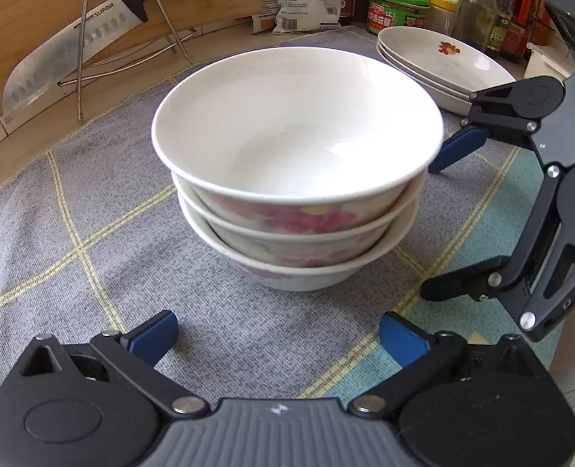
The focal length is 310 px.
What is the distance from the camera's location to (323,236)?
93 mm

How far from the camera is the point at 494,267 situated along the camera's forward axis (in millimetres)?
118

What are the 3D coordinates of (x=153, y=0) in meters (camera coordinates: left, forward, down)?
(0.139, 0.234, -0.249)

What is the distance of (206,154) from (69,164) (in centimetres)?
18.1

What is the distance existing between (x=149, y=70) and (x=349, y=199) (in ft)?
1.191

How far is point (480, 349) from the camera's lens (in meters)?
0.085

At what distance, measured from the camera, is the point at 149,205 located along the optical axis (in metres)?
0.192

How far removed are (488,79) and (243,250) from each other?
38.5 centimetres

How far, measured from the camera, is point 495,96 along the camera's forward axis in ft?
0.553

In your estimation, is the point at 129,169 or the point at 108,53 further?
the point at 108,53

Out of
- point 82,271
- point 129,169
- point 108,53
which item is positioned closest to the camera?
point 82,271

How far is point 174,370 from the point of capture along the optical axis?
132mm

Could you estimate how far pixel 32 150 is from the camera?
237 mm

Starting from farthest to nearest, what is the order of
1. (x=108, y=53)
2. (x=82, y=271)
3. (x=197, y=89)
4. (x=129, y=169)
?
(x=108, y=53), (x=129, y=169), (x=82, y=271), (x=197, y=89)

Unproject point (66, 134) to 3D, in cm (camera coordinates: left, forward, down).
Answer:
(22.6, 24.6, -10.4)

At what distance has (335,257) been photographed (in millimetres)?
106

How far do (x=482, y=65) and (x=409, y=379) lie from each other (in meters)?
0.412

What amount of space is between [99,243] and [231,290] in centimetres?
9.5

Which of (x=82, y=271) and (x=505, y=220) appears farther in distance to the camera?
(x=505, y=220)

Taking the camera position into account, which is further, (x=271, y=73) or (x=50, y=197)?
(x=50, y=197)

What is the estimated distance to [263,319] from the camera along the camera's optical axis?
5.94 inches

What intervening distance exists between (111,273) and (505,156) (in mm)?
342

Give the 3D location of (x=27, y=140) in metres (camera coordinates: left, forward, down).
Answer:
(0.300, 0.250, -0.110)
